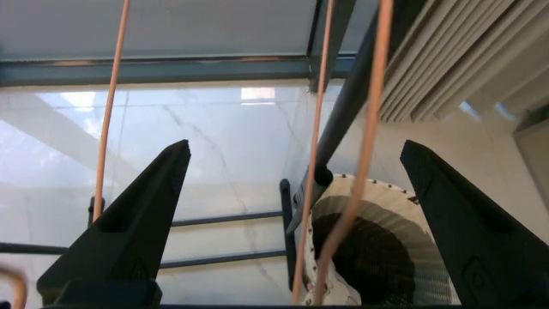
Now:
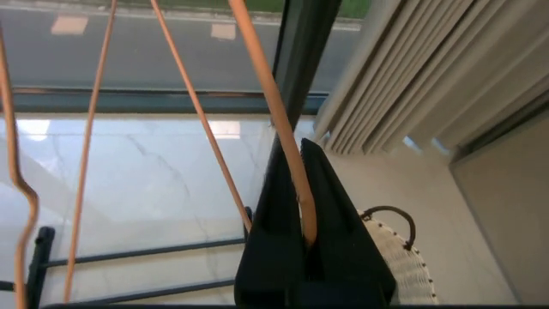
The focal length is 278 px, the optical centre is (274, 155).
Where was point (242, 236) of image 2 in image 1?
[280, 209]
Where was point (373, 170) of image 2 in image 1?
[422, 139]
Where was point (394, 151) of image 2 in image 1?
[448, 118]
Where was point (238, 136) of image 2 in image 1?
[273, 103]
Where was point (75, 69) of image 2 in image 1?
[108, 39]
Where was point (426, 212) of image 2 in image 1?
[481, 186]
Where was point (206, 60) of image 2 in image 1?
[239, 22]
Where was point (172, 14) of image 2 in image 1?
out of view
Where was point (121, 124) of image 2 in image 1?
[157, 94]
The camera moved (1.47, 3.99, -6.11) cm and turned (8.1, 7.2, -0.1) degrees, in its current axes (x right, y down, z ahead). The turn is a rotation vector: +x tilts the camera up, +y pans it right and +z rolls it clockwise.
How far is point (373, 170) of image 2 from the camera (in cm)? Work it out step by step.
In image 1: (422, 139)
Lens distortion: small
Without the rotation = (422, 139) rotated by (-8.1, -7.2, 0.1) degrees = (380, 178)
Shift in y = 178 - 170 = 8 px, too small to triangulate
Depth by eye ≈ 147.1 cm
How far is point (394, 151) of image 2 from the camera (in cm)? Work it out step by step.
In image 1: (448, 118)
Lens distortion: small
Without the rotation = (448, 118) rotated by (-8.1, -7.2, 0.1) degrees = (402, 159)
Shift in x = 402 - 394 = 8 px, too small to triangulate
Depth by eye ≈ 155.4 cm
